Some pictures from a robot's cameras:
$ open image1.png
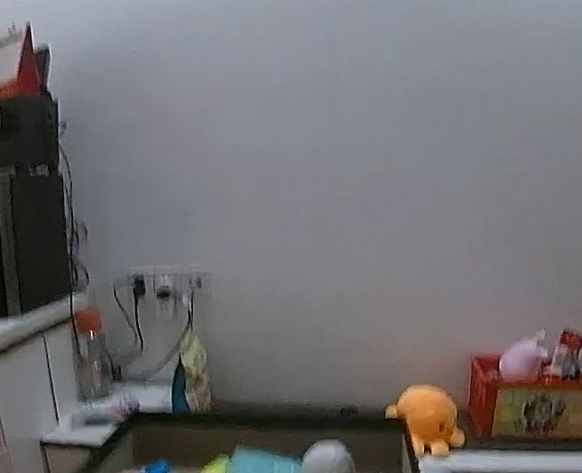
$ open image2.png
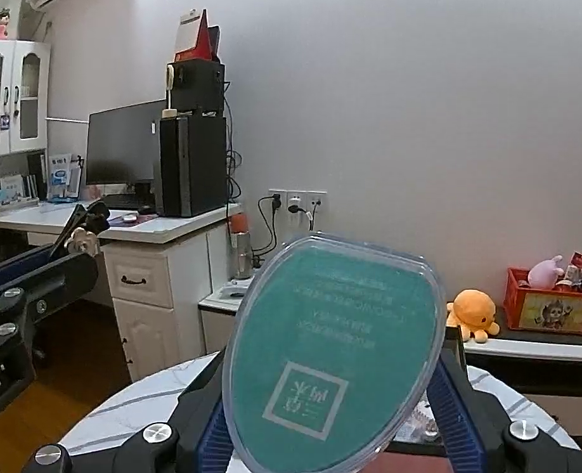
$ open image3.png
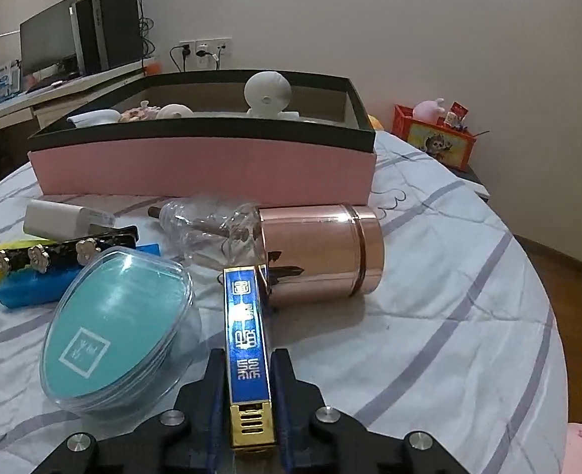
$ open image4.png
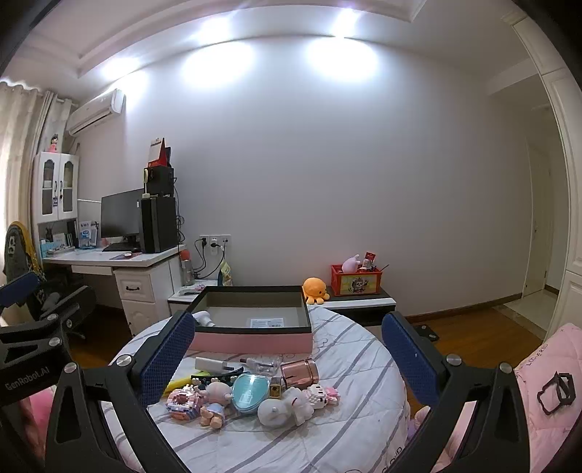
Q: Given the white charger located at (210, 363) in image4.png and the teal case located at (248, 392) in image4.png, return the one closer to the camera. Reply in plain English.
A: The white charger located at (210, 363) in image4.png and the teal case located at (248, 392) in image4.png differ in depth, and the closer of them is the teal case.
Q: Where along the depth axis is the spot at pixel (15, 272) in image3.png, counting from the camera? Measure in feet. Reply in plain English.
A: From the lens, the spot at pixel (15, 272) in image3.png is about 0.4 ft away.
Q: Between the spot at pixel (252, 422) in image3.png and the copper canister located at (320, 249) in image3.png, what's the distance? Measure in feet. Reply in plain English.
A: The actual distance between the spot at pixel (252, 422) in image3.png and the copper canister located at (320, 249) in image3.png is close to 0.2 ft.
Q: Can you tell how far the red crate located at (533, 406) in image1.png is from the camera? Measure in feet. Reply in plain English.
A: The camera is separated from the red crate located at (533, 406) in image1.png by 4.0 ft.
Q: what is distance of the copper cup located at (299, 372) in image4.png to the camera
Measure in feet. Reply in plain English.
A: The range from the camera to the copper cup located at (299, 372) in image4.png is 1.0 ft.
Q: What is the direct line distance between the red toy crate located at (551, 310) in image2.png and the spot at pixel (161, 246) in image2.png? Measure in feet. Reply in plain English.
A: The direct distance between the red toy crate located at (551, 310) in image2.png and the spot at pixel (161, 246) in image2.png works out to 4.3 ft.
